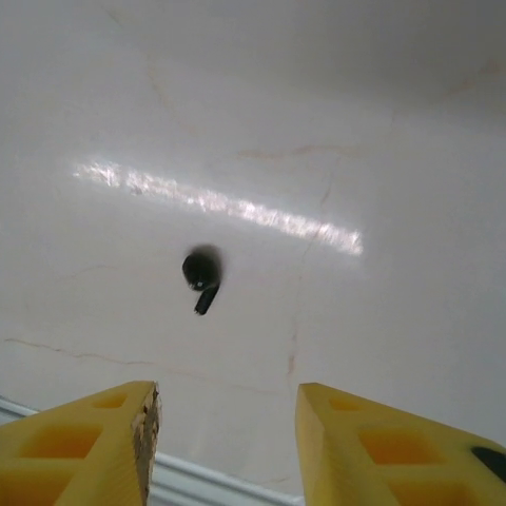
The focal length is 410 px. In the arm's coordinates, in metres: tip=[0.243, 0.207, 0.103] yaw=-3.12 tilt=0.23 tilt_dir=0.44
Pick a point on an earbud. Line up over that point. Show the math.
Earbud: pixel (201, 279)
Spot straight below the gripper: (272, 223)
Gap right in the image: about -0.029 m
Gap up in the image: about -0.026 m
Image right, in the arm's axes = (cos(yaw), sin(yaw)) = (cos(-3.12), sin(-3.12)) = (-1.000, -0.022)
Image up, in the arm's axes = (-sin(yaw), cos(yaw)) = (0.022, -1.000)
Move = gap right * image right + gap up * image up = -0.029 * (-1.000, -0.022) + (-0.026) * (0.022, -1.000) = (0.028, 0.027) m
Target = tip + move = (0.243, 0.207) + (0.028, 0.027) = (0.271, 0.234) m
Distance to move = sqrt(0.028^2 + 0.027^2) = 0.039 m
Lined up before moving (within 0.02 m)? 0.039 >= 0.02, so no
